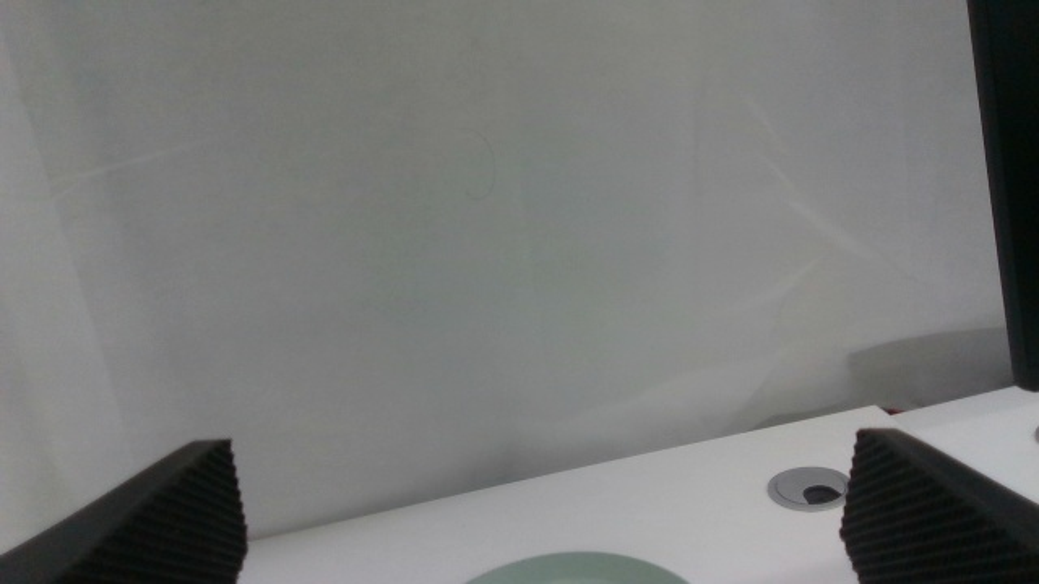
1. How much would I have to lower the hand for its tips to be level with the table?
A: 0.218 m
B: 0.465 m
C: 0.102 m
A
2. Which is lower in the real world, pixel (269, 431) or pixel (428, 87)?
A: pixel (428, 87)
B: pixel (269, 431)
B
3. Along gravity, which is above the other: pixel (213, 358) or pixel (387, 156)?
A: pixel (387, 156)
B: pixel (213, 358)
A
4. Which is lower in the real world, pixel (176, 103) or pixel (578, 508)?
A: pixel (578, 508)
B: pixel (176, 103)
A
